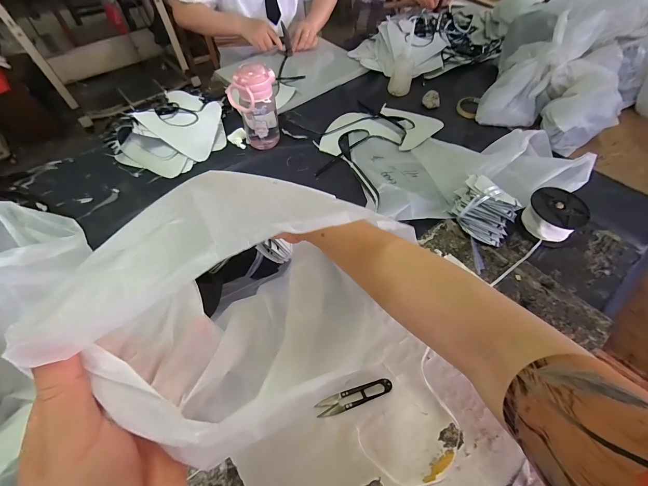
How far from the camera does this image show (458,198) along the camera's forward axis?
54.7 cm

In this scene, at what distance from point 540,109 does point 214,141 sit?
0.818 metres

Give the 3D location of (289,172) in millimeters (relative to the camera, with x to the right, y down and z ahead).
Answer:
(-80, -163, 671)

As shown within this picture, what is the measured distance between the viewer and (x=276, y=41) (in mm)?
904

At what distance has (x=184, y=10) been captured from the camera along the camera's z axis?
2.879ft

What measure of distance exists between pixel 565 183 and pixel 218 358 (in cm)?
65.2

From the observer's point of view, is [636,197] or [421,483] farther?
[636,197]

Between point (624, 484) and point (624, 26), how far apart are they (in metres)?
1.069

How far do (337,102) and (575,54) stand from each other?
0.560m

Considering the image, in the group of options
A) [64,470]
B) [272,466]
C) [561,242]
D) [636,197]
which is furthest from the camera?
[636,197]

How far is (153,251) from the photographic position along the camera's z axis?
166 mm

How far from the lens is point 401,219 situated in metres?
0.560

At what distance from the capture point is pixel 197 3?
2.878ft

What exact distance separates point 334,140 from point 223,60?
70.4 centimetres

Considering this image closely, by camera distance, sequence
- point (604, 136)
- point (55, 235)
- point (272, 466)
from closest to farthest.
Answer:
point (55, 235) → point (272, 466) → point (604, 136)

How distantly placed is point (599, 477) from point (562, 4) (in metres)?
1.009

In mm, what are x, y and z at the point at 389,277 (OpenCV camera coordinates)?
(57, 30, 255)

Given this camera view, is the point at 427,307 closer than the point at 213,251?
No

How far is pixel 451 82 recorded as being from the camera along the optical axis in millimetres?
907

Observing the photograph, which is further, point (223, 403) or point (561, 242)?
point (561, 242)

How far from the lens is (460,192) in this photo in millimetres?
541

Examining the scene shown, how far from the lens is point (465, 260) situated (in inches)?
20.08

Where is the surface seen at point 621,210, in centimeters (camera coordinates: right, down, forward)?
(62.2, -6.8, 60.5)
